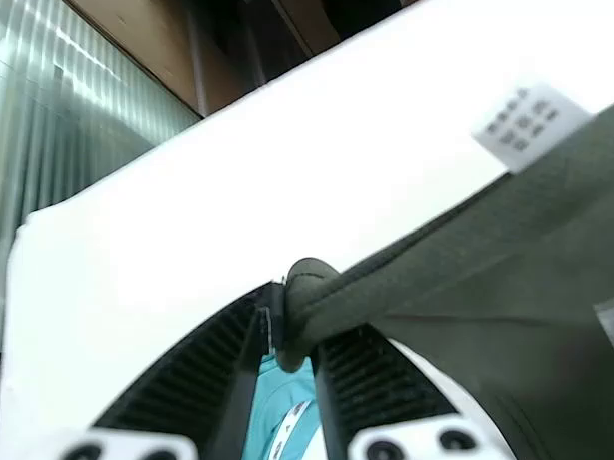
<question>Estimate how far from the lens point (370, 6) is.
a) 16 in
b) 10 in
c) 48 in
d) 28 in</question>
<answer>c)</answer>
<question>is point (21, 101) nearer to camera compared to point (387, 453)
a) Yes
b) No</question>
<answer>b)</answer>
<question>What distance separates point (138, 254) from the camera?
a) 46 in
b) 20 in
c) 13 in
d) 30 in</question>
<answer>b)</answer>
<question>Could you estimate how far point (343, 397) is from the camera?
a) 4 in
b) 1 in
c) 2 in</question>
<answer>a)</answer>
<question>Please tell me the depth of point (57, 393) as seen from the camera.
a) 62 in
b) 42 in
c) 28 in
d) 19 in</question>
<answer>d)</answer>
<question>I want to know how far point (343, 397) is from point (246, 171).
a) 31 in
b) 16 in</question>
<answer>b)</answer>
